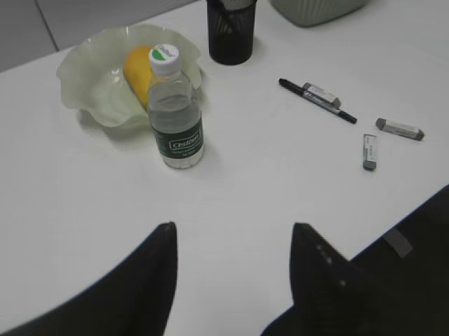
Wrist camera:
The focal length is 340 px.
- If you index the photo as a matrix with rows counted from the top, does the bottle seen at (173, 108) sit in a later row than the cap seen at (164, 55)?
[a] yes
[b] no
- [a] yes
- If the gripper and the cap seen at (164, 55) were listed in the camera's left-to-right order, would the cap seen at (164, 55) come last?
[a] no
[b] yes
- [a] no
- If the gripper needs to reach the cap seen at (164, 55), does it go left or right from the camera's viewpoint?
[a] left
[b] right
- [a] left
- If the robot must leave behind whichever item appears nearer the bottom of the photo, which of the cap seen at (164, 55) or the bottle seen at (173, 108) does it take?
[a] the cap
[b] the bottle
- [a] the cap
